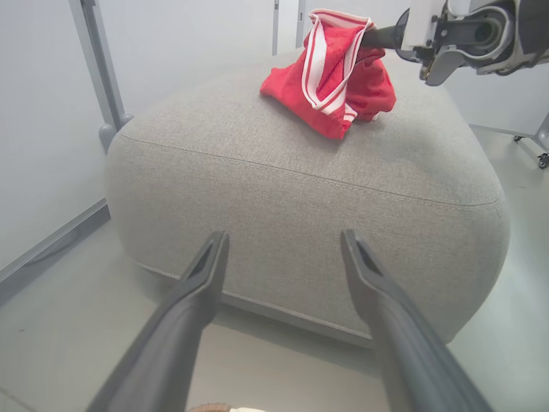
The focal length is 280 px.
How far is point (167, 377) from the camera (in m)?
0.06
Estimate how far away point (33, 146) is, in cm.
49.8
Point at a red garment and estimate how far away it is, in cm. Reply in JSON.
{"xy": [333, 87], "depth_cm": 31.8}
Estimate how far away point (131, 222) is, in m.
0.41
